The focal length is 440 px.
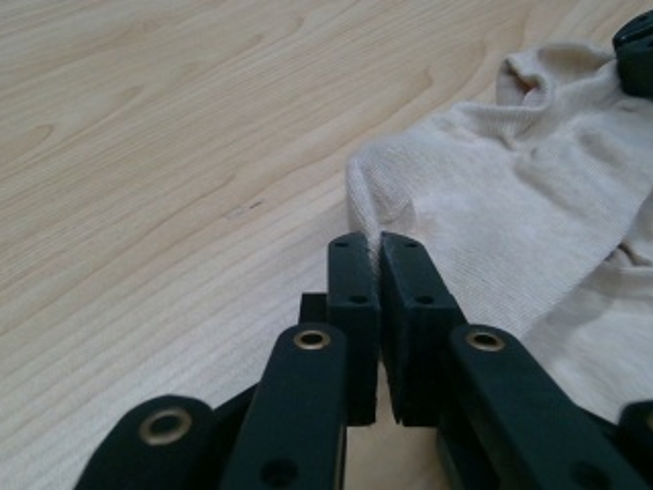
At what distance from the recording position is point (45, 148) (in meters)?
0.212

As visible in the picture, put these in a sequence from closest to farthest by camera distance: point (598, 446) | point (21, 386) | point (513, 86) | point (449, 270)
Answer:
point (598, 446) < point (449, 270) < point (21, 386) < point (513, 86)

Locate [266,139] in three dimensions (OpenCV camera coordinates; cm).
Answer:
(-2.9, -5.1, 21.6)

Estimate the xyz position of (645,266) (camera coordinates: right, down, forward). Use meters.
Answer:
(0.117, 0.008, 0.160)

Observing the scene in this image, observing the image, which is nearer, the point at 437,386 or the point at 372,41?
the point at 437,386

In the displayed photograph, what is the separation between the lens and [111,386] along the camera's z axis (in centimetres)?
14.3

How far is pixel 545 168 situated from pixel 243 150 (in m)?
0.131

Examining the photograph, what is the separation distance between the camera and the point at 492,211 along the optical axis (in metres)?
0.142

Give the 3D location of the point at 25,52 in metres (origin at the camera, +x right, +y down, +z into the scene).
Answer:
(-0.182, -0.117, 0.264)

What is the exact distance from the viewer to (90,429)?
13.5 centimetres

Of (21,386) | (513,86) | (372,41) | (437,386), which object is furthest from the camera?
(372,41)

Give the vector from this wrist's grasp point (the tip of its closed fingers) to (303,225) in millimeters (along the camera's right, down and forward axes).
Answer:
(-20, -15, 71)

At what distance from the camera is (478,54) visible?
0.263 meters

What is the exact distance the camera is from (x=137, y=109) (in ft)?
0.758

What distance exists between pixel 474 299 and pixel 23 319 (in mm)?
154

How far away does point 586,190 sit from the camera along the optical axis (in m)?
0.150

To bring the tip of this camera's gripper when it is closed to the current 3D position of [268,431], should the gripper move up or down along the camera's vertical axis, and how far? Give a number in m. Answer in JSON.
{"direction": "down", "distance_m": 0.016}

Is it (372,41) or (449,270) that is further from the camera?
(372,41)

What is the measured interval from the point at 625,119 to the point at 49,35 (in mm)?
321

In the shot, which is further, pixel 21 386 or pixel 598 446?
pixel 21 386

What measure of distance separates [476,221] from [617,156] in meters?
0.068

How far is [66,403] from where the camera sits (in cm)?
14.0

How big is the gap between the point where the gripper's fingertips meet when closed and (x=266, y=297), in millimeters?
62

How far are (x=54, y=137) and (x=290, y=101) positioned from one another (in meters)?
0.119

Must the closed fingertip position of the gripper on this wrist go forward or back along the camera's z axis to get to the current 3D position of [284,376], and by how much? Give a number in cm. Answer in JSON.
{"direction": "back", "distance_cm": 4.9}

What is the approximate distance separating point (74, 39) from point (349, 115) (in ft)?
0.610

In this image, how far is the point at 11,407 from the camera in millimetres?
139
